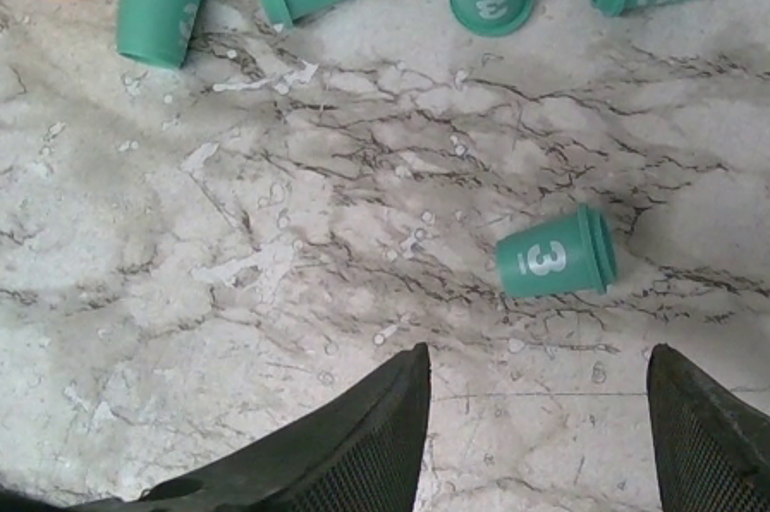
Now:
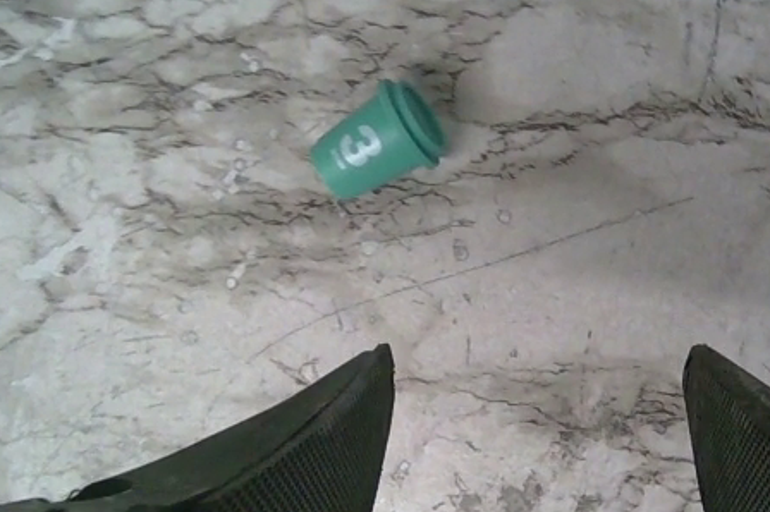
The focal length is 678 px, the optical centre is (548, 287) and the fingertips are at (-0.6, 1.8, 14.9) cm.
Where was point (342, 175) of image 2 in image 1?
[519, 277]
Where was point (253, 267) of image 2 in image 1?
[403, 331]
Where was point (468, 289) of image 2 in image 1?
[596, 412]
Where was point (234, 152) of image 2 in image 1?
[419, 221]
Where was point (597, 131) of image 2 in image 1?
[756, 300]
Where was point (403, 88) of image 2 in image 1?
[596, 214]
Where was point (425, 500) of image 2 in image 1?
out of view
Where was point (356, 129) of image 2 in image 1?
[548, 243]
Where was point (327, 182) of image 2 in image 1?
[499, 277]
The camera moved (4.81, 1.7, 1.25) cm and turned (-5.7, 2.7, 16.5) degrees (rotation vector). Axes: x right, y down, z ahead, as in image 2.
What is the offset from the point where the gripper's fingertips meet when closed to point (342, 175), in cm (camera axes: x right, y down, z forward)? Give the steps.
In image 1: (519, 277)
Lens distortion: small
With the camera's turn undone = (519, 277) rotated by (5.7, -2.7, -16.5) degrees = (476, 223)
Disparity in x = 476 − 342 = 134 px
Pixels from centre = 476 − 548 = -72 px
Depth = (focal length × move right − pixels from centre × move ahead) / disparity = (678 × 4.81 − (-72) × 1.25) / 134 = (3261.18 − (-90)) / 134 = 3351.18 / 134 = 25.0 cm
Right of the camera = (x − centre x) × depth / focal length = (342 − 548) × 25.0 / 678 = -7.6 cm
Down from the camera = (y − centre y) × depth / focal length = (175 − 287) × 25.0 / 678 = -4.1 cm
From the fingertips = (right, down, depth) − fingertips = (-7.6, -4.1, 25.0) − (-0.6, 1.8, 14.9) = (-7.0, -5.9, 10.1) cm
Is that point where the fingertips would close? no
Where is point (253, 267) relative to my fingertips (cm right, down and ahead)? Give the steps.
In image 1: (403, 331)
Lens distortion: small
With the camera's turn undone = (403, 331) rotated by (5.7, -2.7, -16.5) degrees = (379, 309)
Disparity in x = 379 − 253 = 126 px
Pixels from centre = 379 − 548 = -169 px
Depth = (focal length × move right − pixels from centre × move ahead) / disparity = (678 × 4.81 − (-169) × 1.25) / 126 = (3261.18 − (-211.25)) / 126 = 3472.43 / 126 = 27.6 cm
Right of the camera = (x − centre x) × depth / focal length = (253 − 548) × 27.6 / 678 = -12.0 cm
Down from the camera = (y − centre y) × depth / focal length = (267 − 287) × 27.6 / 678 = -0.8 cm
From the fingertips = (right, down, depth) − fingertips = (-12.0, -0.8, 27.6) − (-0.6, 1.8, 14.9) = (-11.4, -2.6, 12.7) cm
Is that point where the fingertips would close? no
